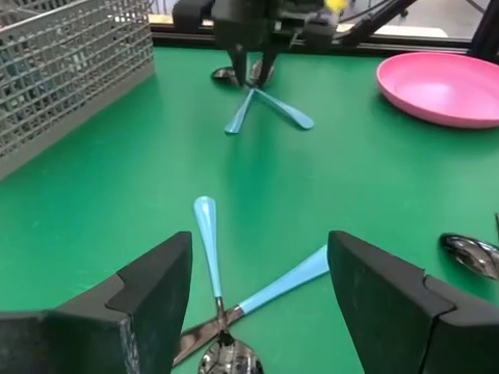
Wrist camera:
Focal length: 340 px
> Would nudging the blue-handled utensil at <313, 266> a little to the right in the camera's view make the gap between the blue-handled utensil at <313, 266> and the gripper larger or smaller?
Larger.
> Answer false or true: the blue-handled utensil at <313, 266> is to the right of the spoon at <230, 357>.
True.
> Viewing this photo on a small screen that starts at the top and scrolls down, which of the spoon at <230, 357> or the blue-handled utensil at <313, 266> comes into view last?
The spoon.
